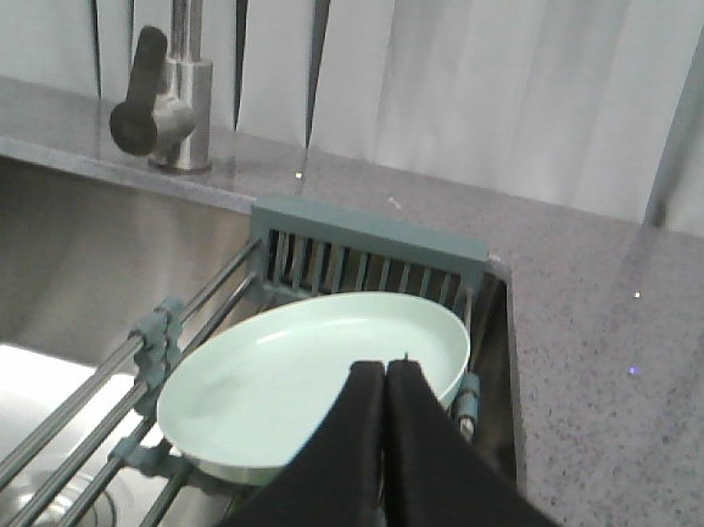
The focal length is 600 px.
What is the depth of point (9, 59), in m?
0.667
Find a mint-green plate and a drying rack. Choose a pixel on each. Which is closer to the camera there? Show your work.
Mint-green plate: pixel (246, 399), depth ≈ 36.9 cm
Drying rack: pixel (308, 248), depth ≈ 49.2 cm
Compare the depths: 36.9 < 49.2
Closer to the camera: mint-green plate
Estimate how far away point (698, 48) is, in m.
0.559
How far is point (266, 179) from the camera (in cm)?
54.1
